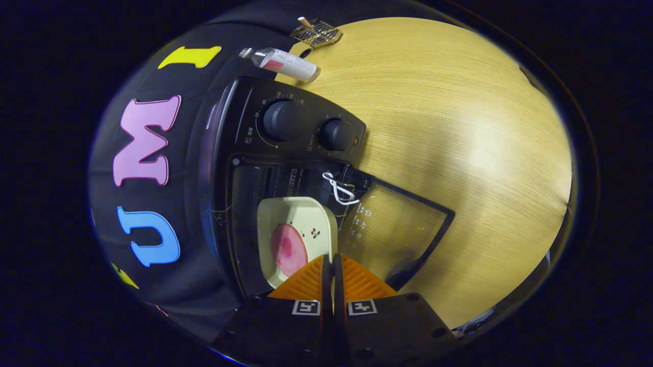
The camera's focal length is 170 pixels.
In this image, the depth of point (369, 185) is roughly 8 inches.
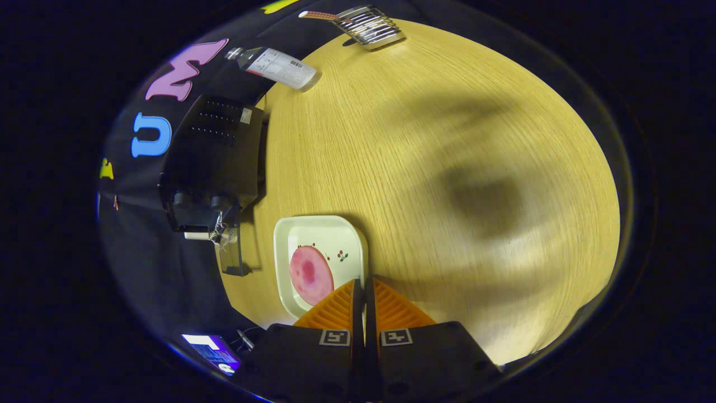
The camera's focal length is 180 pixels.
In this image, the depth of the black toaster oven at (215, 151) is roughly 8 inches.
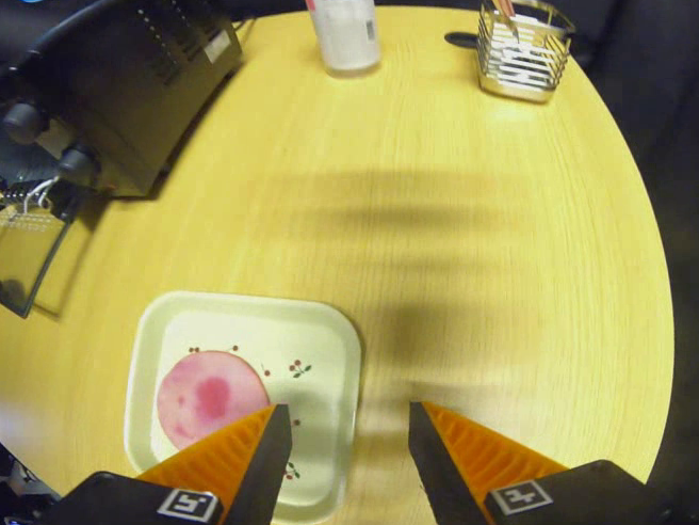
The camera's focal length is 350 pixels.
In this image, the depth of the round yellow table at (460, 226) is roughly 9 inches.
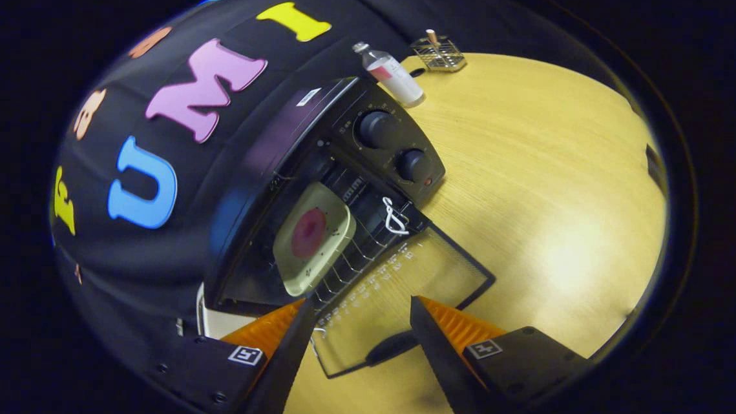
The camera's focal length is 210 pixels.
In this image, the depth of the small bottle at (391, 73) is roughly 12 inches.
